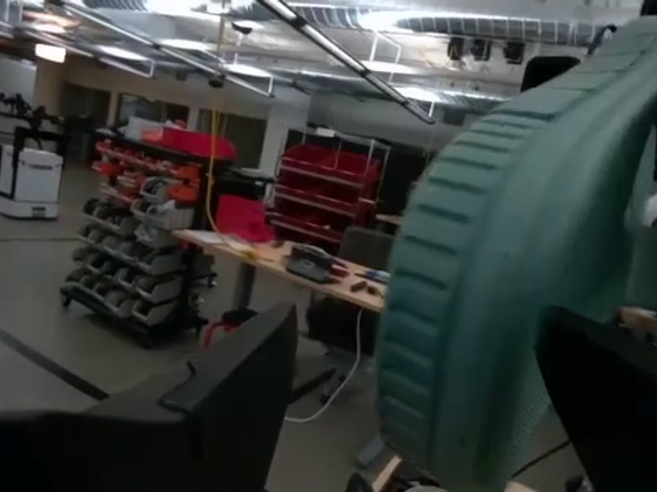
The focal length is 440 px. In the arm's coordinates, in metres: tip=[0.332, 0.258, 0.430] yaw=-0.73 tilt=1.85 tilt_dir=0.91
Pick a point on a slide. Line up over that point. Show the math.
Slide: pixel (523, 260)
Going straight down, the gripper lands at: (394, 419)
Gap right in the image ≈ 0.016 m
Gap up in the image ≈ -0.016 m (measured parallel to the ground, though from here the point appears above the landing spot)
Image right, in the arm's axes = (cos(yaw), sin(yaw)) = (cos(-0.73), sin(-0.73)) = (0.745, -0.667)
Image up, in the arm's axes = (-sin(yaw), cos(yaw)) = (0.667, 0.745)
Move = gap right × image right + gap up × image up = 0.016 × (0.745, -0.667) + (-0.016) × (0.667, 0.745) = (0.001, -0.023) m
New position = tip + move = (0.332, 0.258) + (0.001, -0.023) = (0.333, 0.235) m
Length of the move = √(0.001² + (-0.023)²) = 0.023 m
Lined up to begin with (within 0.02 m)? 0.023 ≥ 0.02, so no
